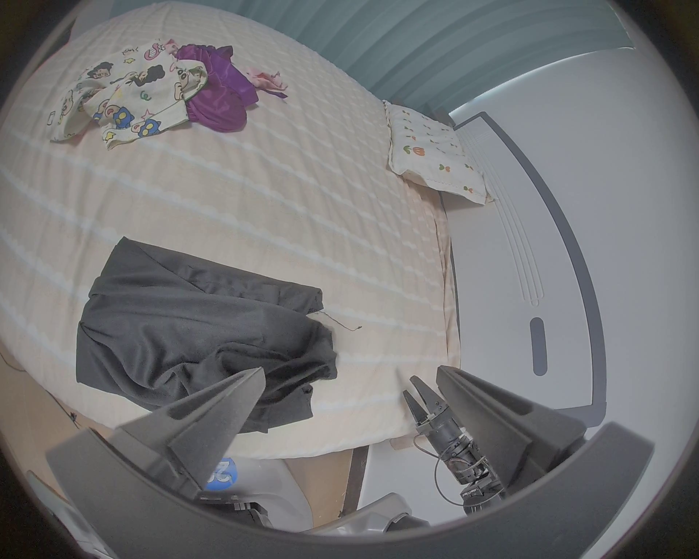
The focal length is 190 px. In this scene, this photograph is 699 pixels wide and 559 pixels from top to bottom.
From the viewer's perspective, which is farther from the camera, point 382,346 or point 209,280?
point 382,346

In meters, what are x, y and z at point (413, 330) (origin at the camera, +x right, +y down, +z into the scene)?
(0.159, 0.124, 0.440)

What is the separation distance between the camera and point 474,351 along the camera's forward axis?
1.656 ft

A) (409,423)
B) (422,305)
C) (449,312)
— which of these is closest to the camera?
(409,423)

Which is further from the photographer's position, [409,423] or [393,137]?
[393,137]

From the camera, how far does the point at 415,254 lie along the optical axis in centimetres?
53.2

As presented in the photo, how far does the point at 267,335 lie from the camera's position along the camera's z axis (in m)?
0.211

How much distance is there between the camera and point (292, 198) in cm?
31.1

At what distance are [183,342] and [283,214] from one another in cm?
23.2

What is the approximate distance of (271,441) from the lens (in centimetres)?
19.5

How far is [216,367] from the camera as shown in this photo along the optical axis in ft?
0.529

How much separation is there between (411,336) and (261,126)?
56.9 cm

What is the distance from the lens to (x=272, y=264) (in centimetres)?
26.5

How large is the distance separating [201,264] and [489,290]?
2.371 feet

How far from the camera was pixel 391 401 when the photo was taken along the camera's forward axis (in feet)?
1.110

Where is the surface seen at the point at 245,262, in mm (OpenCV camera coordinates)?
(-142, -24, 240)

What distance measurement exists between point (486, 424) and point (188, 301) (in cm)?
24.4

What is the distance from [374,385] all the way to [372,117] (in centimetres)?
93.5

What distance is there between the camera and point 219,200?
0.752 ft

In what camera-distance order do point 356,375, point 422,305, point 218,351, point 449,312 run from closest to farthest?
point 218,351 → point 356,375 → point 422,305 → point 449,312

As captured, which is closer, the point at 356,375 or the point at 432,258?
the point at 356,375

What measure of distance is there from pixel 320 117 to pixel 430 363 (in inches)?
28.98

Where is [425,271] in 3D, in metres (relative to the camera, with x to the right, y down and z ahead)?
(0.230, -0.025, 0.546)
